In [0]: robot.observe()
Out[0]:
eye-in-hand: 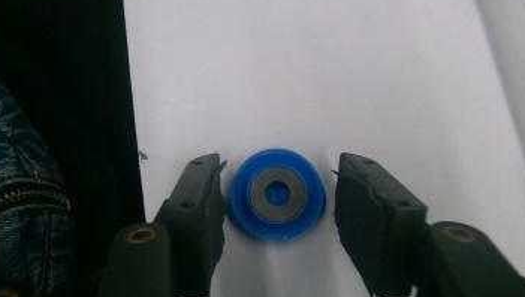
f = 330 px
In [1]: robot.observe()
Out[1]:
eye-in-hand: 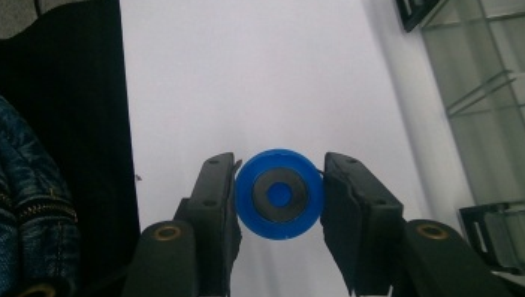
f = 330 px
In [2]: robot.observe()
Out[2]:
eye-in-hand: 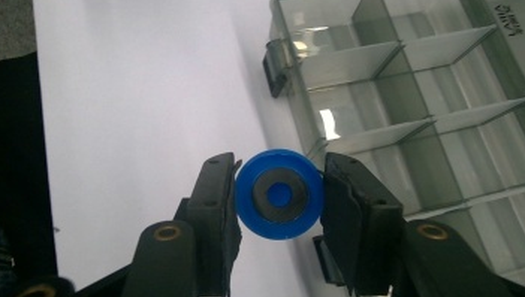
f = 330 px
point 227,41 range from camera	22.9 cm
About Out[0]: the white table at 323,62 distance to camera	12.0 cm
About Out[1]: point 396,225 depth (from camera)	6.9 cm
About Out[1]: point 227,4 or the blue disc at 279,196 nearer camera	The blue disc at 279,196
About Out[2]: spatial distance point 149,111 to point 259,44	9.0 cm
